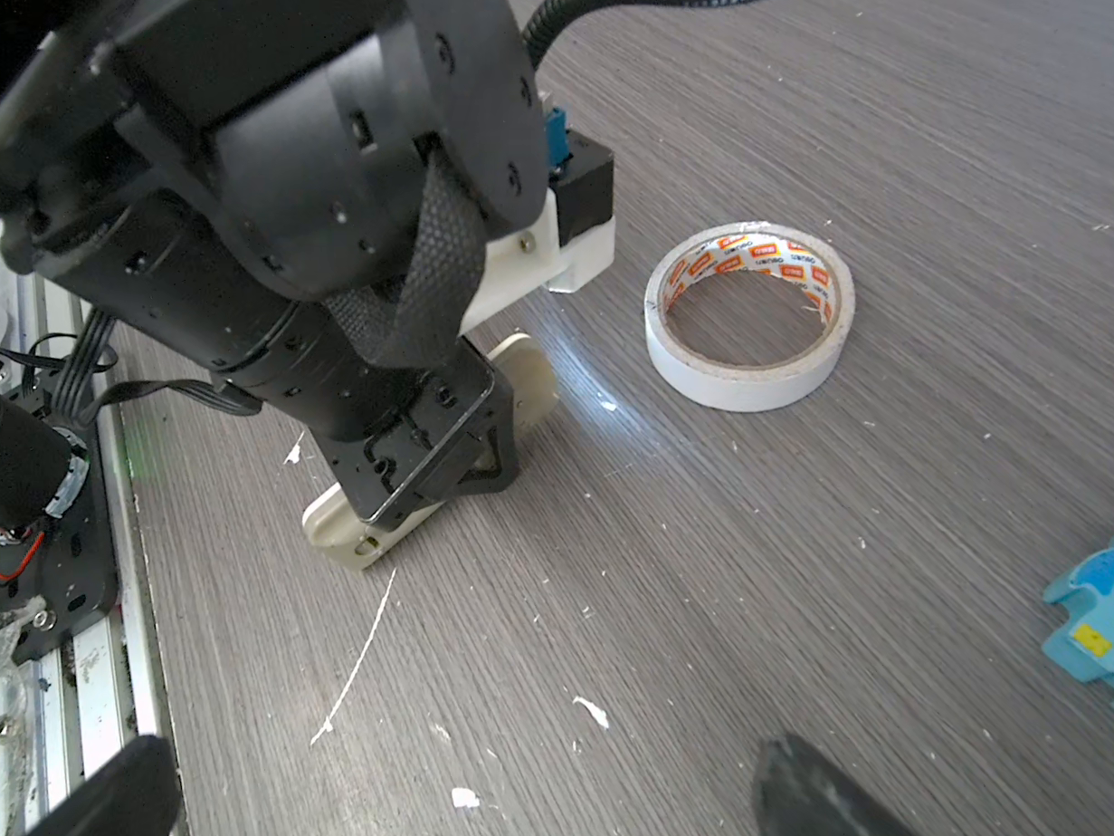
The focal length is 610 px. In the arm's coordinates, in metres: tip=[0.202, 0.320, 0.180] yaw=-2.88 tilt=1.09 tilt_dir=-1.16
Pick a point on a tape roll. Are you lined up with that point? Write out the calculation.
Tape roll: pixel (746, 245)
Where the gripper would land if lowered vertically: (588, 820)
Gap right in the image ≈ 0.112 m
Gap up in the image ≈ 0.232 m
Image right, in the arm's axes = (cos(yaw), sin(yaw)) = (cos(-2.88), sin(-2.88)) = (-0.966, -0.259)
Image up, in the arm's axes = (-sin(yaw), cos(yaw)) = (0.259, -0.966)
Move = gap right · image right + gap up · image up = 0.112 · (-0.966, -0.259) + 0.232 · (0.259, -0.966) = (-0.048, -0.253) m
Goal = tip + move = (0.202, 0.320) + (-0.048, -0.253) = (0.154, 0.067) m
Length of the move = √((-0.048)² + (-0.253)²) = 0.258 m
Lined up (within 0.02 m)? 0.258 ≥ 0.02, so no
